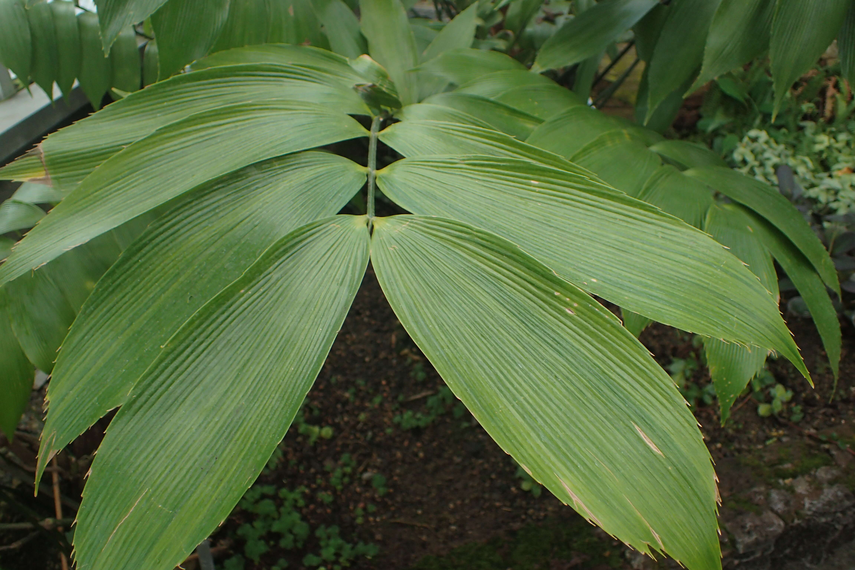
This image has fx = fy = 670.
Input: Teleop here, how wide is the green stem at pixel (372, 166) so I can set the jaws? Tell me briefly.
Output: About 0.5 cm across.
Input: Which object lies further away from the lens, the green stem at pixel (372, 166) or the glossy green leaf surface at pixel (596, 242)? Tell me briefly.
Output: The green stem is further away.
